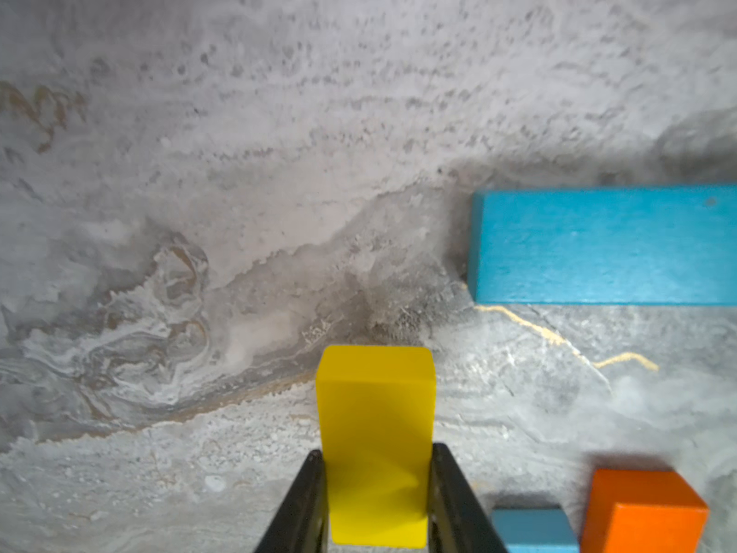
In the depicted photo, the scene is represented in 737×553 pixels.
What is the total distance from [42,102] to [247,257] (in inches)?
3.03

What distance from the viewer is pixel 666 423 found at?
0.105m

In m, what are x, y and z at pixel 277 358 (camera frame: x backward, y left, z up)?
(-0.119, 0.035, -0.030)

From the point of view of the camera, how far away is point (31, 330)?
0.132 m

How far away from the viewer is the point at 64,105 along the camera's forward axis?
0.101 metres

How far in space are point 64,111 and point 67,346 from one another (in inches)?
3.42

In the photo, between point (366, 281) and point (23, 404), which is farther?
point (23, 404)

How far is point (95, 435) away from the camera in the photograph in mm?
146

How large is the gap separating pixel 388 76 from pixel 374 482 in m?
0.104

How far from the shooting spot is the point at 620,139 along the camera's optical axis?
82 mm

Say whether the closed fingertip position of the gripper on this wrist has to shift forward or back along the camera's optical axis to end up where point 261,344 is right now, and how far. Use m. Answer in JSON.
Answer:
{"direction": "forward", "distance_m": 0.024}

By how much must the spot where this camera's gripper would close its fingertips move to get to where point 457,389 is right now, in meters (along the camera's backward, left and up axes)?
(-0.018, -0.030, 0.014)

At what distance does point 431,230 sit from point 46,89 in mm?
127

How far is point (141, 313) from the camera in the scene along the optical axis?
0.398 feet

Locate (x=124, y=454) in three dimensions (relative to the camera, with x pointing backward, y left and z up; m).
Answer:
(-0.148, 0.115, -0.079)

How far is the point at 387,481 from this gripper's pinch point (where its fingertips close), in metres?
0.011

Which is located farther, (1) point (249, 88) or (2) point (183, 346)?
(2) point (183, 346)

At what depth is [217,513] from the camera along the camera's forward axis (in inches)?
5.97

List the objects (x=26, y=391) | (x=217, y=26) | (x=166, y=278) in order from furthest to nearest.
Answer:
(x=26, y=391) → (x=166, y=278) → (x=217, y=26)

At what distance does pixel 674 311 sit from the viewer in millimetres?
93

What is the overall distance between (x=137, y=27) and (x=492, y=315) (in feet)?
0.436

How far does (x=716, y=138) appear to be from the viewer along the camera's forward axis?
79mm

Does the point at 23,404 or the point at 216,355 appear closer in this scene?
the point at 216,355

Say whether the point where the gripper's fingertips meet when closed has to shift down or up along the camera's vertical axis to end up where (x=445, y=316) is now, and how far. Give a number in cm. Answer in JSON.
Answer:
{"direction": "up", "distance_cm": 4.0}

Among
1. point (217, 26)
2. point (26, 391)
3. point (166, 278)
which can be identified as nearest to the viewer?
point (217, 26)

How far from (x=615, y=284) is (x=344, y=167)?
0.263 feet

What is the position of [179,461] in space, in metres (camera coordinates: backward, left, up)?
(-0.144, 0.087, -0.080)
